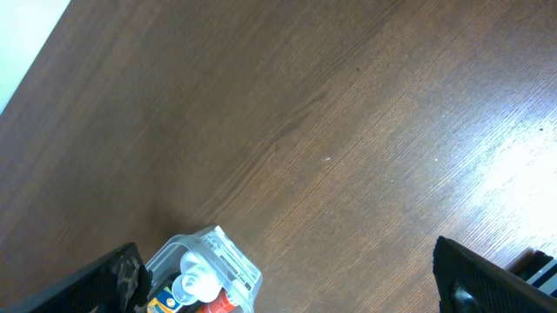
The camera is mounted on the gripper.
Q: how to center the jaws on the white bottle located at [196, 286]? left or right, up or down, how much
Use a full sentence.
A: To line the gripper up with the white bottle located at [196, 286], it should move 10.0 cm left and 22.3 cm down.
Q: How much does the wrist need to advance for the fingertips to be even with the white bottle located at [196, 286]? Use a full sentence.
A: The approach depth from the fingertips to the white bottle located at [196, 286] is about 17.8 cm.
